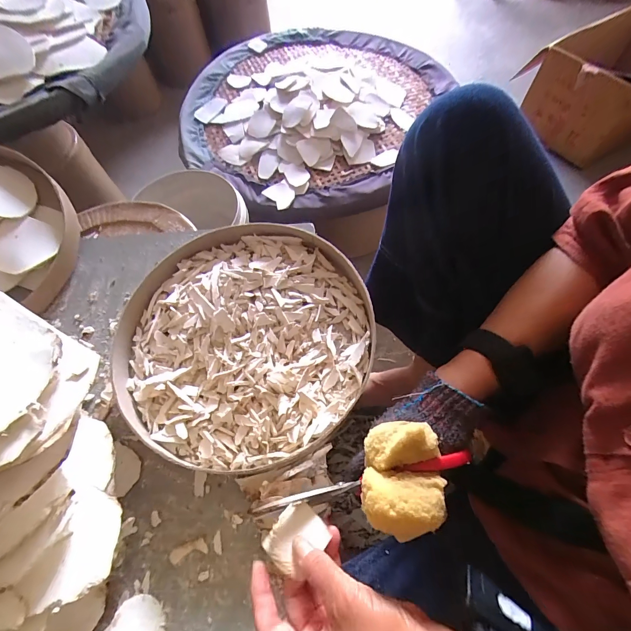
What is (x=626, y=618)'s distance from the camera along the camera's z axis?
0.777ft

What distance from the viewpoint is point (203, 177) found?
2.748 ft

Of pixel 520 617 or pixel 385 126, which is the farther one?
pixel 385 126

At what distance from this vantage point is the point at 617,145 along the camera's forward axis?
42.13 inches

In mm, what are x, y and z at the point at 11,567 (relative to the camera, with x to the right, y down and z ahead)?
(-217, 180, 230)

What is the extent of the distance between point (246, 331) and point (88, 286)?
0.846ft

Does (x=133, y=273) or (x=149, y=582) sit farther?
(x=133, y=273)

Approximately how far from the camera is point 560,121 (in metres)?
1.126

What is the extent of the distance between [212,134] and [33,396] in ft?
3.089

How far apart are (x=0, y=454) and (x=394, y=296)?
41.9 centimetres

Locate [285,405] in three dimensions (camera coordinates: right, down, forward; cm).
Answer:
(-3.3, 9.7, 34.8)

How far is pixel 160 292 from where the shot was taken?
43.8 centimetres

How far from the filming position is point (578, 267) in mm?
272

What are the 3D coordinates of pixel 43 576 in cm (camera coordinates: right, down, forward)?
(-20.8, 19.9, 24.6)

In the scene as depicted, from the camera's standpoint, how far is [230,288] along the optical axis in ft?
1.321

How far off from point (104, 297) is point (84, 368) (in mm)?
232

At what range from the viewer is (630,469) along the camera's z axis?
185mm

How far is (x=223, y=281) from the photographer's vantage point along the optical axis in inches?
16.09

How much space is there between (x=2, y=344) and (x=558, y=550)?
47.1 centimetres

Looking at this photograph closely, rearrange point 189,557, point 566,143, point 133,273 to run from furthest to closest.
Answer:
point 566,143
point 133,273
point 189,557

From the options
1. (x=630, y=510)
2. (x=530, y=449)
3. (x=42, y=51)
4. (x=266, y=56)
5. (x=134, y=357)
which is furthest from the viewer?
(x=266, y=56)

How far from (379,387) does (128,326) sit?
0.366 m

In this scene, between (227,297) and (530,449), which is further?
(227,297)
